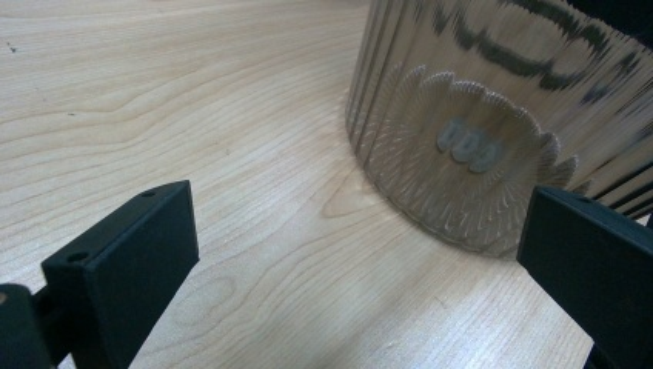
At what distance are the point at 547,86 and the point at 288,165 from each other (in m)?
0.121

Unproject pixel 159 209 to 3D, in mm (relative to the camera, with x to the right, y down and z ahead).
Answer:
(-37, 5, 73)

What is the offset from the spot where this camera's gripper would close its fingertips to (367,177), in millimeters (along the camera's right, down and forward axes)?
(13, -12, 76)

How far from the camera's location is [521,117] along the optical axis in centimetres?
11.9

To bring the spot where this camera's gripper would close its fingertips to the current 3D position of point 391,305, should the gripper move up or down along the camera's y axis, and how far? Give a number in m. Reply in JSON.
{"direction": "down", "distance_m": 0.046}

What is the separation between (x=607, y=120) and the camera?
0.106 m

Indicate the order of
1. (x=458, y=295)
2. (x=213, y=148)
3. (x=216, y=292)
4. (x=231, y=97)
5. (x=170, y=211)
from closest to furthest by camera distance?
(x=170, y=211) < (x=216, y=292) < (x=458, y=295) < (x=213, y=148) < (x=231, y=97)

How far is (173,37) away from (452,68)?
0.647 ft

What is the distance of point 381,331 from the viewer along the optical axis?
139mm

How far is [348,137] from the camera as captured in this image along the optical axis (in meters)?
0.205

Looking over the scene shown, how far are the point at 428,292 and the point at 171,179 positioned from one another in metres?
0.134

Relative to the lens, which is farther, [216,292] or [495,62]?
[216,292]

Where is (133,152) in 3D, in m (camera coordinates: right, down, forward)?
(-0.097, -0.016, 0.168)

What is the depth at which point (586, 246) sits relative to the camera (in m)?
0.072

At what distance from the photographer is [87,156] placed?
0.528ft

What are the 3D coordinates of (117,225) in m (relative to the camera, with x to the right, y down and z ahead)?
(-0.041, 0.008, 0.066)

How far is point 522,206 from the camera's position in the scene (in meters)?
0.142

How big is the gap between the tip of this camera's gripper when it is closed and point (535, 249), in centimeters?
5.3

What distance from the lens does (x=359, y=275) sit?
0.501 feet

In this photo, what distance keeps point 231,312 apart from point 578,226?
4.62 inches

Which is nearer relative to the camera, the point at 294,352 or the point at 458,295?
the point at 294,352

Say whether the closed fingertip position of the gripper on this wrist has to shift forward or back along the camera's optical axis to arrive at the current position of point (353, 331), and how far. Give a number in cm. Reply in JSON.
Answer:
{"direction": "forward", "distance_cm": 2.4}

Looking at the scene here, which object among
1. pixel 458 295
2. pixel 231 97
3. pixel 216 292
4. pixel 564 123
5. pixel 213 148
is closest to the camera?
pixel 564 123

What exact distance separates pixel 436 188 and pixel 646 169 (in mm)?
72

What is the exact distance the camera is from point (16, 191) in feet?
0.471

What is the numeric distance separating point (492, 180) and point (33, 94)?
23.3 centimetres

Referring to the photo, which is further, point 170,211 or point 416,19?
point 416,19
